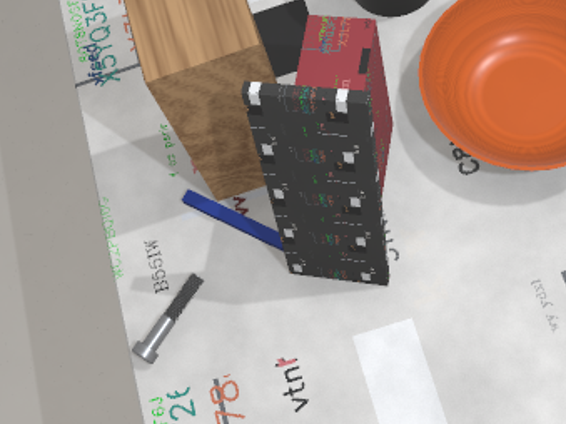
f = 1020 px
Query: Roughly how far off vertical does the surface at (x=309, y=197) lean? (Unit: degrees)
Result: 10 degrees.
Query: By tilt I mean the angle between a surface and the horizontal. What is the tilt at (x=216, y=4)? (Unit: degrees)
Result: 0 degrees.
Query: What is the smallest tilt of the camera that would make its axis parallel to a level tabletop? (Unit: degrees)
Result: 67 degrees.
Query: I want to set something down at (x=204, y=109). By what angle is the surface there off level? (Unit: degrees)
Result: 90 degrees.
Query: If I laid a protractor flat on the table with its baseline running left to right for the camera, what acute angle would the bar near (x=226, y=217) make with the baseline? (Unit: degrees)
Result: 29 degrees.
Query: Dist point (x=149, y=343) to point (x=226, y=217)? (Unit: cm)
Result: 11.0 centimeters.
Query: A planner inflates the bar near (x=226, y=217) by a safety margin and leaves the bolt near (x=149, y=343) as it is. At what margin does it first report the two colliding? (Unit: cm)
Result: 4.7 centimeters.
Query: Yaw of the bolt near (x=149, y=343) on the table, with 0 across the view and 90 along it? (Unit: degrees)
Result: 56 degrees.
